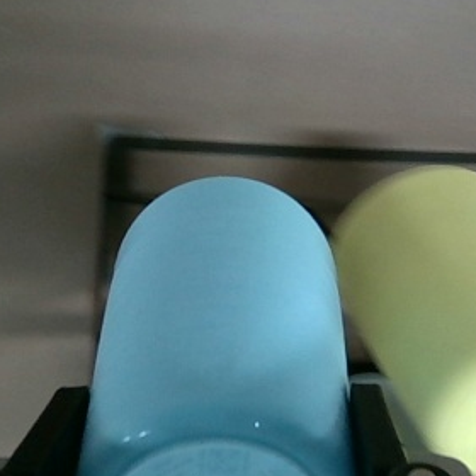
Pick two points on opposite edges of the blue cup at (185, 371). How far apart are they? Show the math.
True span: about 5.6 cm
Opposite edges: (96, 371), (345, 371)
Span in the image = 345 - 96 = 249 px
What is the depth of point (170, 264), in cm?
16.2
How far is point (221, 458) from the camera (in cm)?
12.0
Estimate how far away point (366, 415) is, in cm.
13.9
